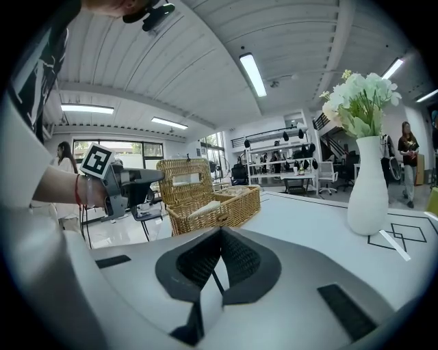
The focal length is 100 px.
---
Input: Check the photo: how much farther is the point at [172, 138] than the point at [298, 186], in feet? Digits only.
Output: 7.3
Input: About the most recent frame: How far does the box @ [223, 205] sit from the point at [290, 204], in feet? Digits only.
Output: 1.0
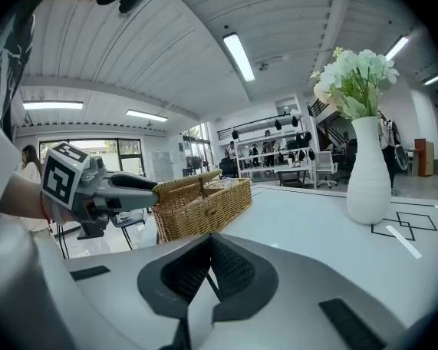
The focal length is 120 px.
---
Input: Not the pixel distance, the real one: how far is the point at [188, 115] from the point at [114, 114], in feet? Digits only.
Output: 7.6
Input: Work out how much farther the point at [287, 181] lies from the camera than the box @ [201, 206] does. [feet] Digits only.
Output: 7.0
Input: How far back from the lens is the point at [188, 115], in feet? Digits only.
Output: 11.8
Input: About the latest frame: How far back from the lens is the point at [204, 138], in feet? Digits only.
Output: 19.1
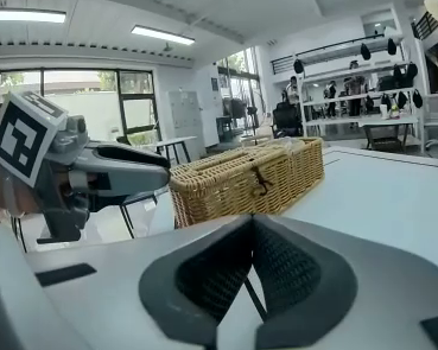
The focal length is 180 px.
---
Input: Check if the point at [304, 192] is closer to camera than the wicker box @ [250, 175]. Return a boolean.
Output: false
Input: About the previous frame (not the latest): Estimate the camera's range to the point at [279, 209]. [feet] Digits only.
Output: 1.0
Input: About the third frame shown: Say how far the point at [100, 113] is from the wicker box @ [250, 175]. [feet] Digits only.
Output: 15.1
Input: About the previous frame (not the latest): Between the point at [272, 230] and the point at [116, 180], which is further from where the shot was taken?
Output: point at [272, 230]
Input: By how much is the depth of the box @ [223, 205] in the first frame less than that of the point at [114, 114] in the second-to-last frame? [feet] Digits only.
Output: 6.9
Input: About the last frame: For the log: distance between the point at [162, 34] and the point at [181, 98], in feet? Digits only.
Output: 6.6
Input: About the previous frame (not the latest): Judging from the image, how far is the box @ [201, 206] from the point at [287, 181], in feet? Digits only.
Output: 8.7
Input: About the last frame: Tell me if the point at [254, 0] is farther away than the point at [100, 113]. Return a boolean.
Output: false
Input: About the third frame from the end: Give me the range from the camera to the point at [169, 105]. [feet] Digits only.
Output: 7.6
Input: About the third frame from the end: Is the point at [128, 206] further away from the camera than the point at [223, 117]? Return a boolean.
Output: false
